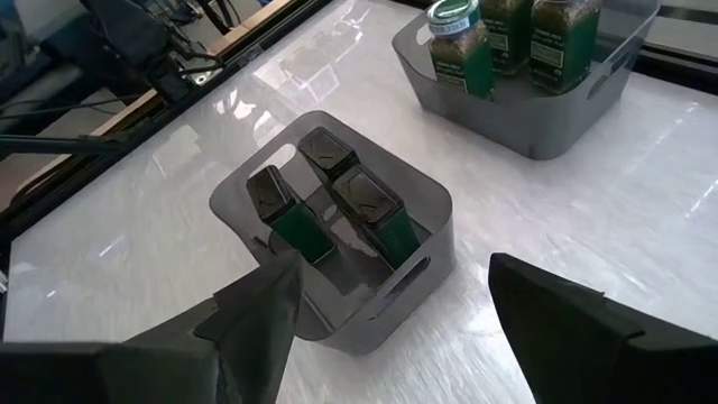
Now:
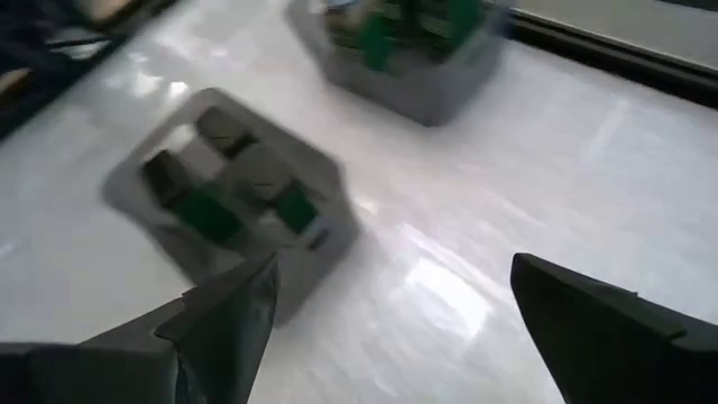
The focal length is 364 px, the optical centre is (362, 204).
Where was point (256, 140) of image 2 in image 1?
[360, 162]
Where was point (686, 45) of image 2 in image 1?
out of view
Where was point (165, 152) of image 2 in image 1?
[272, 167]
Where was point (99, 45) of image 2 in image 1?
[215, 73]
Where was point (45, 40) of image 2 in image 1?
[178, 68]
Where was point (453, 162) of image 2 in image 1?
[563, 199]
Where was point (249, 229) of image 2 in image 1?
[341, 250]
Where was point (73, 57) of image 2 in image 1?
[196, 82]
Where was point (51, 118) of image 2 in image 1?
[170, 135]
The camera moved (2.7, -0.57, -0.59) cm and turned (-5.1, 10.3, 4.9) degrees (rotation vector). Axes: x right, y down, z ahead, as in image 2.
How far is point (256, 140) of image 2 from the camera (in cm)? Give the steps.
In image 1: (360, 162)
Lens distortion: small
With the camera's turn undone = (360, 162) rotated by (5.1, -10.3, -4.9) degrees = (288, 131)
Shift in x = 288 - 256 = 32 px
Pixels from centre = 288 - 362 = -74 px
Depth = (focal length * move right - pixels from centre * move ahead) / shift = (364 * 2.7 - (-74) * (-0.59)) / 32 = (982.8 - 43.66) / 32 = 939.14 / 32 = 29.3 cm
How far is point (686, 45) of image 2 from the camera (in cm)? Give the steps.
In image 1: out of view, so can't triangulate
Depth: about 32.1 cm
